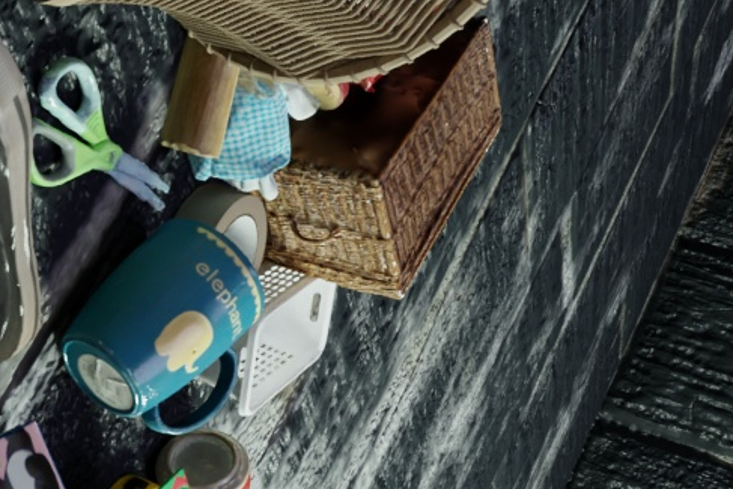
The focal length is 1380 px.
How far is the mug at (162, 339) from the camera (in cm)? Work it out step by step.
Edge pixels: (233, 242), (107, 410)
Physical size: about 12.4 cm
Size in pixels = sqrt((233 - 107)^2 + (410 - 242)^2) = 210 px
Depth = focal length * physical size / size in pixels = 1380 * 12.4 / 210 = 81.5 cm
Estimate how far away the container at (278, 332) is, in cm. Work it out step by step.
Edge pixels: (293, 269), (245, 417)
Physical size: about 11.3 cm
Size in pixels = sqrt((293 - 245)^2 + (417 - 269)^2) = 156 px
Depth = focal length * physical size / size in pixels = 1380 * 11.3 / 156 = 100.0 cm
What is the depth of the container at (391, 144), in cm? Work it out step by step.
Edge pixels: (486, 19), (335, 284)
Physical size: about 21.7 cm
Size in pixels = sqrt((486 - 335)^2 + (284 - 19)^2) = 305 px
Depth = focal length * physical size / size in pixels = 1380 * 21.7 / 305 = 98.2 cm
